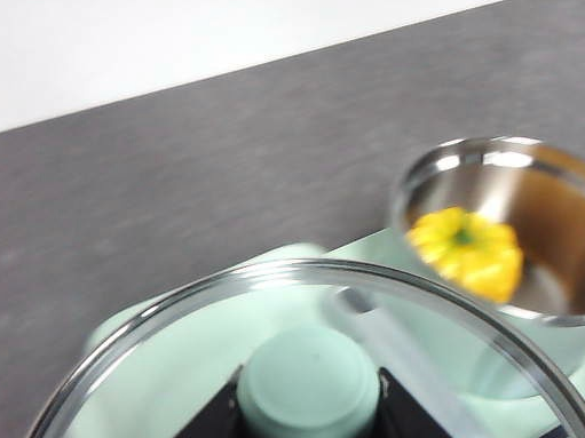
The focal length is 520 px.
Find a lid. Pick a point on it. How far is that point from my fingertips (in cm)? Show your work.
Where the fingertips would meet: at (313, 389), depth ≈ 12.3 cm
Lid: at (292, 369), depth ≈ 10.6 cm
Ahead = object depth - fingertip depth = 10.6 - 12.3 = -1.7 cm
Right of the fingertips ≈ -0.4 cm
Down from the fingertips ≈ -0.8 cm
Straight-line distance = √(ahead² + right² + down²) = √((-1.7)² + (-0.4)² + (-0.8)²) = 1.9 cm
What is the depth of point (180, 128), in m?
0.599
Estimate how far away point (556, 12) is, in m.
0.836
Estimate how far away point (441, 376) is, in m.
0.262
